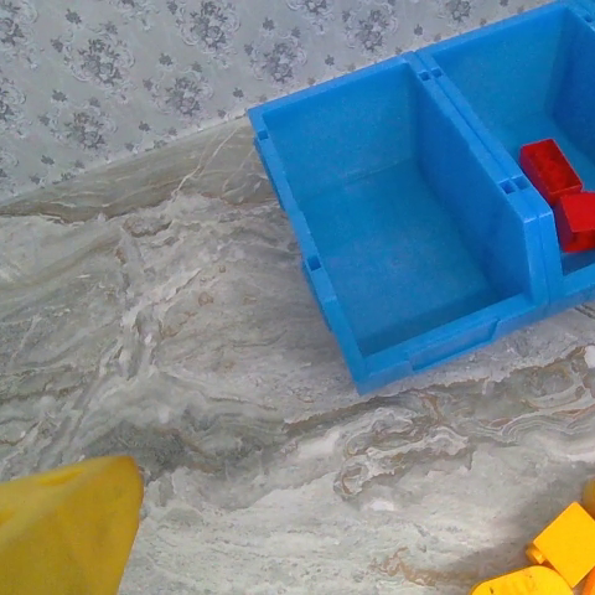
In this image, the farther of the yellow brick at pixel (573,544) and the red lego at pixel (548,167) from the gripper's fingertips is the red lego.
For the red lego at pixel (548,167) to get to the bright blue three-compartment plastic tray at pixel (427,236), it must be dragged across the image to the left.
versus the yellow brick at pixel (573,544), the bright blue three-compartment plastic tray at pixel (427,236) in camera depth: farther
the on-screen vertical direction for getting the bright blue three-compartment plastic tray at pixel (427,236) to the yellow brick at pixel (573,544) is down
